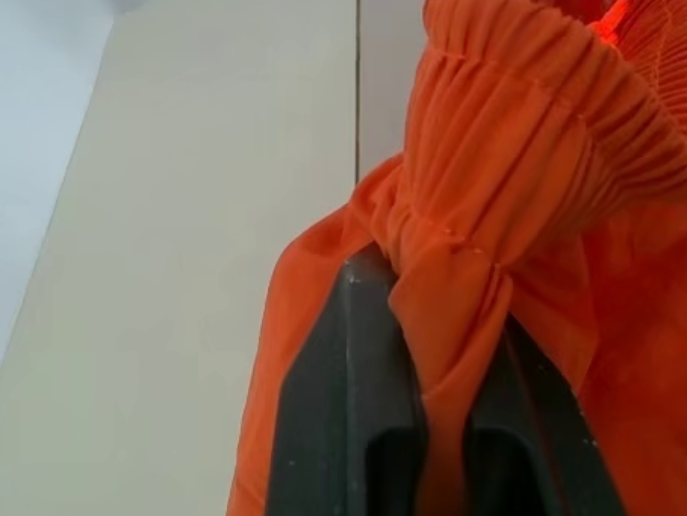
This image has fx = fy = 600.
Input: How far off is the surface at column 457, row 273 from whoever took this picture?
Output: Somewhere near 2.5 inches.
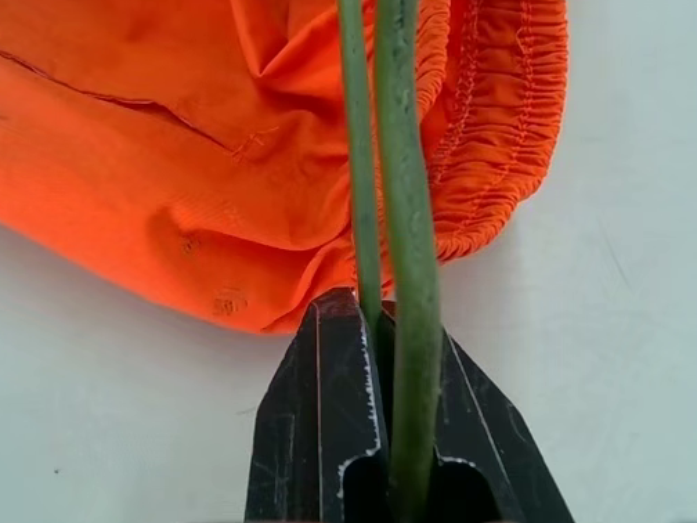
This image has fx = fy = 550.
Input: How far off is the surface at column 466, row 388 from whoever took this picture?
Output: Somewhere near 2.6 inches.
